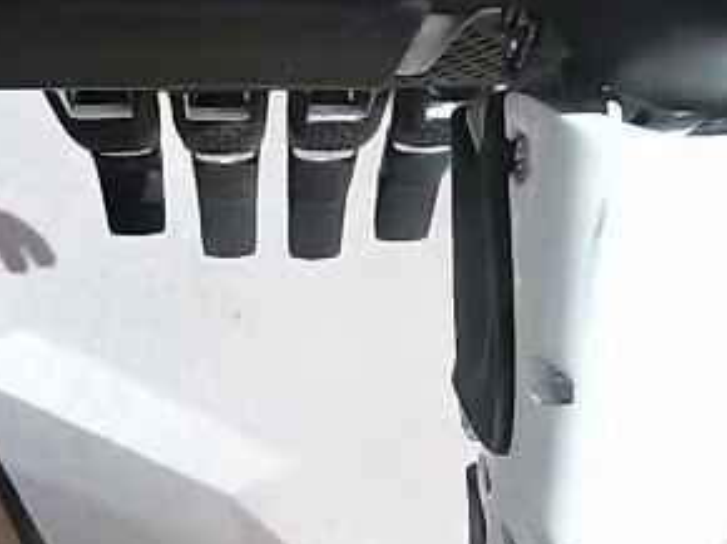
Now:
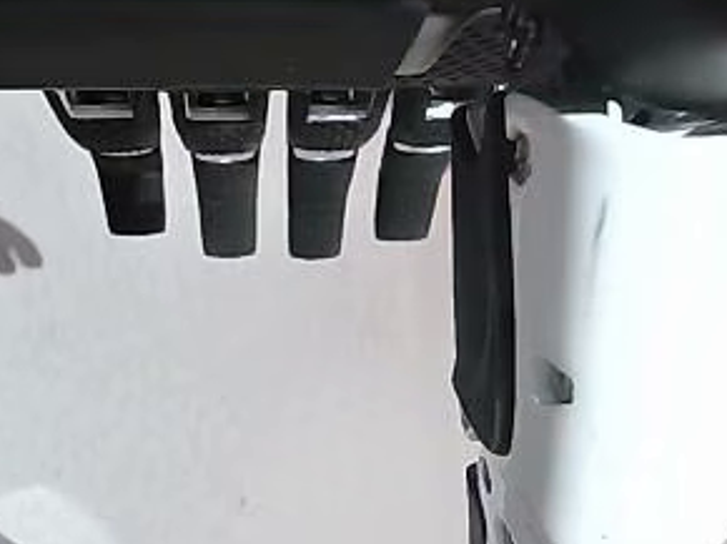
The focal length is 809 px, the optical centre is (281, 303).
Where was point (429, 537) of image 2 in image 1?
[442, 329]
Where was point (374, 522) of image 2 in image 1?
[382, 322]
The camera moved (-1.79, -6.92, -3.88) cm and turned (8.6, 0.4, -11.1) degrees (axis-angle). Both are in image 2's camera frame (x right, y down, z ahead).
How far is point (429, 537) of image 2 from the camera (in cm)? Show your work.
Same point in image 1: (442, 329)
Lens distortion: small
Without the rotation = (442, 329) rotated by (-8.6, -0.4, 11.1) degrees = (419, 482)
Disparity in y = 482 − 537 = -55 px
Pixels from centre = 482 − 303 = 179 px
Depth = (focal length × move down − pixels from centre × move ahead) ÷ disparity = (809 × (-6.92) − 179 × (-3.88)) ÷ (-55) = (-5598.28 − (-694.52)) ÷ (-55) = -4903.76 ÷ (-55) = 89.2 cm
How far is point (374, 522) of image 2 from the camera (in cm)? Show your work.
Same point in image 1: (382, 322)
Lens distortion: small
Without the rotation = (382, 322) rotated by (-8.6, -0.4, 11.1) degrees = (360, 463)
Disparity in y = 463 − 522 = -59 px
Pixels from centre = 463 − 303 = 160 px
Depth = (focal length × move down − pixels from centre × move ahead) ÷ disparity = (809 × (-6.92) − 160 × (-3.88)) ÷ (-59) = (-5598.28 − (-620.8)) ÷ (-59) = -4977.48 ÷ (-59) = 84.4 cm
